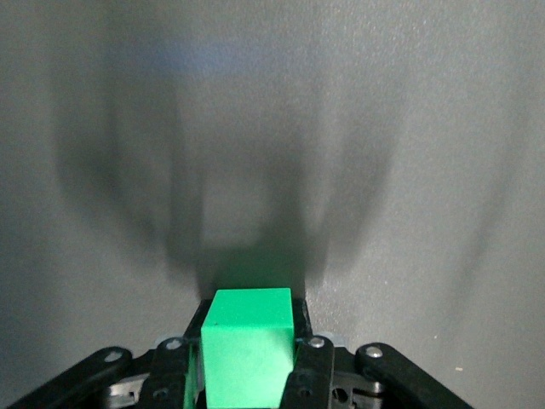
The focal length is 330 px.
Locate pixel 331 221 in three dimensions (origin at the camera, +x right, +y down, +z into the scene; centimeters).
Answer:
(2.5, 0.6, 14.7)

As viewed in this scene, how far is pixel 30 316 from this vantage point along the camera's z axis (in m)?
0.17

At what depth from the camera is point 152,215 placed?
148 mm

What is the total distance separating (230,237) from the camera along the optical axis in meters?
0.15

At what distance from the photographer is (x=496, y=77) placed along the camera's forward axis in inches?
4.95

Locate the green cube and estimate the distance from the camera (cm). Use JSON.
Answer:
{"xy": [249, 345], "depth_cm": 12.2}

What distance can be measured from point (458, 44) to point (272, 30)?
2.74 inches

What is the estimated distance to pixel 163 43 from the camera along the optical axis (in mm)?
125

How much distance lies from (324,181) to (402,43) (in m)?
0.06

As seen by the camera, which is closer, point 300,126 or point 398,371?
point 398,371

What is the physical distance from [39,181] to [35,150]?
14 millimetres

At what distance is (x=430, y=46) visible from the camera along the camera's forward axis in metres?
0.12

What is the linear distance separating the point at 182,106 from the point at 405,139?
91 millimetres

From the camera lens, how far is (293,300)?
15.7 cm

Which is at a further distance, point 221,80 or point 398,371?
point 221,80

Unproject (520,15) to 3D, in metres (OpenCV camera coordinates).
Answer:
(0.089, -0.070, 0.119)

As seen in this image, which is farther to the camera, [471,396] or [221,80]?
[471,396]

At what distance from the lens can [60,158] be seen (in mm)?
141
